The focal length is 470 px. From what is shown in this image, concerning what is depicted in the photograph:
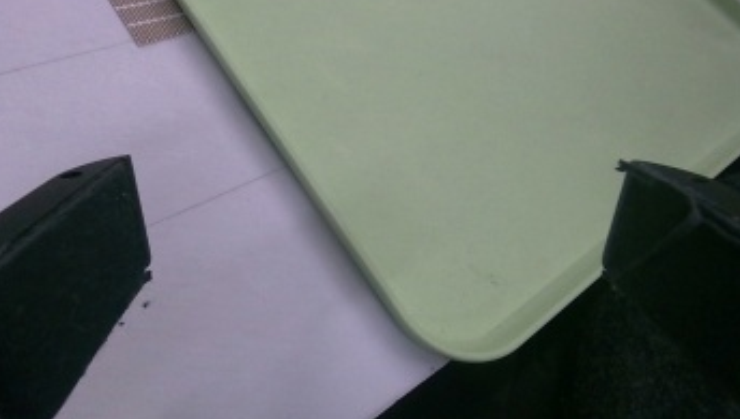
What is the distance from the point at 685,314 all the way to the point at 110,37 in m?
0.240

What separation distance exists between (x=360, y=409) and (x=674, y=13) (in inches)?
14.32

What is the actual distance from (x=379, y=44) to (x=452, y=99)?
0.050 metres

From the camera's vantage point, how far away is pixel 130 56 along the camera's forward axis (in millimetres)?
210

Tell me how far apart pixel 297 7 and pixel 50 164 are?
14.6 cm

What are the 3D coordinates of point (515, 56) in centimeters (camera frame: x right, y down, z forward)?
(8.5, -9.0, 28.2)

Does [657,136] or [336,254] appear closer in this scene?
[336,254]

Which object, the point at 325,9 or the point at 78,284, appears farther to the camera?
the point at 325,9

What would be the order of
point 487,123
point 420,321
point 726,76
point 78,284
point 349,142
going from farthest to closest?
point 726,76
point 487,123
point 349,142
point 420,321
point 78,284

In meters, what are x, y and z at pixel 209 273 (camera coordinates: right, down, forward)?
(-0.062, 0.025, 0.175)

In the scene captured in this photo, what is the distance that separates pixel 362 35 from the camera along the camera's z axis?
0.255 m

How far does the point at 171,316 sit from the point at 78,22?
149 millimetres

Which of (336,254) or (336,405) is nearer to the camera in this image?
(336,405)

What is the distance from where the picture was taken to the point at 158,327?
0.529ft

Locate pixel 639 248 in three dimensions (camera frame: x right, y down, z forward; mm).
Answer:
(45, 6, 80)

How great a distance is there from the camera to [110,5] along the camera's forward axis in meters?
0.220

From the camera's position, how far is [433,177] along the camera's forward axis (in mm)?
224

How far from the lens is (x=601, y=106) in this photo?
283 mm

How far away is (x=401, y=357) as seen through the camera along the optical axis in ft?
0.596

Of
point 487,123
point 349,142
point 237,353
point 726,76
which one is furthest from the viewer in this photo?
point 726,76

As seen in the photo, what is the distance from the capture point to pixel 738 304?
6.4cm

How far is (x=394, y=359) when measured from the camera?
18.0 cm

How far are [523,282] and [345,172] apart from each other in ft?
0.307
